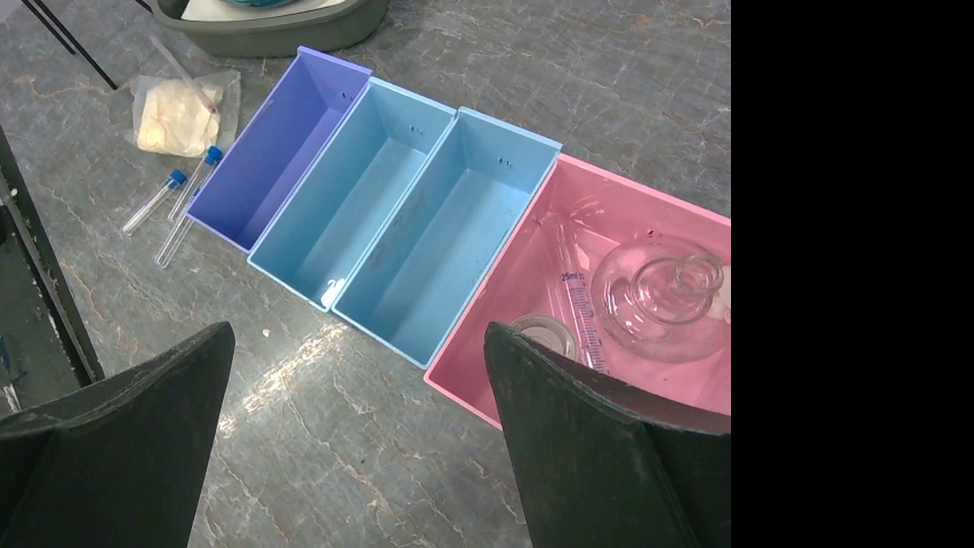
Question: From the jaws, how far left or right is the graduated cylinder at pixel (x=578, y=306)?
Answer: 146 millimeters to the right

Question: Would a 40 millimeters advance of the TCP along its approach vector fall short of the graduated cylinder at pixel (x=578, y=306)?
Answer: Yes

